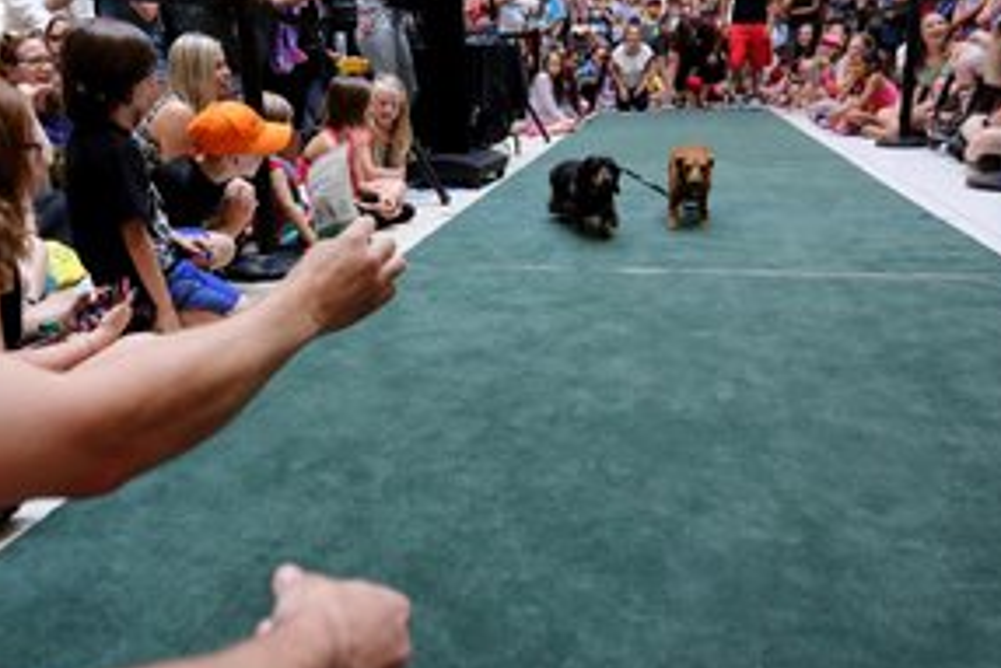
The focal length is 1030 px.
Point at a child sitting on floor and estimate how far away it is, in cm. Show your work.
Pixel: (358, 152)
Edges: (327, 85), (390, 225)
Size in the image = sqrt((390 - 327)^2 + (225 - 85)^2) = 154 px
Physical size: about 61.4 cm
Distance = focal length * physical size / size in the image = 1030 * 61.4 / 154 = 410.7 cm
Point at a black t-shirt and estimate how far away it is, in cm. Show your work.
Pixel: (106, 201)
Edges: (99, 127), (117, 281)
Size in the image = sqrt((117 - 99)^2 + (281 - 127)^2) = 155 px
Physical size: about 39.9 cm
Distance = focal length * physical size / size in the image = 1030 * 39.9 / 155 = 265.1 cm
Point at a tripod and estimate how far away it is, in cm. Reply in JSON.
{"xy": [351, 22], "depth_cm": 443.8}
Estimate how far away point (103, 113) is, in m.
2.628
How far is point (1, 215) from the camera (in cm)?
210.5
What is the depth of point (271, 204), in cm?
367.0
